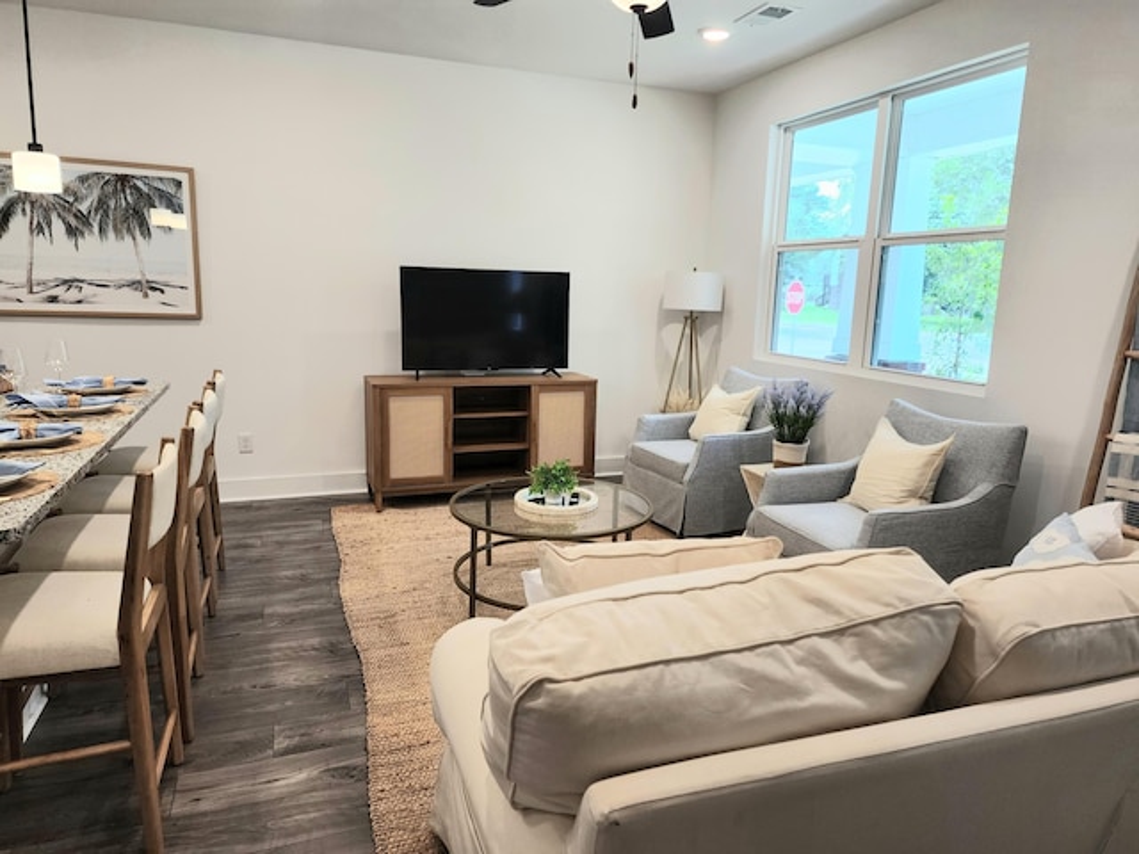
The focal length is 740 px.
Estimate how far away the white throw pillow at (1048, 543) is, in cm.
208.4
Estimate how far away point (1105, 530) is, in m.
2.092
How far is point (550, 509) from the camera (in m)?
3.047
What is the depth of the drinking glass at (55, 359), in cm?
293.5
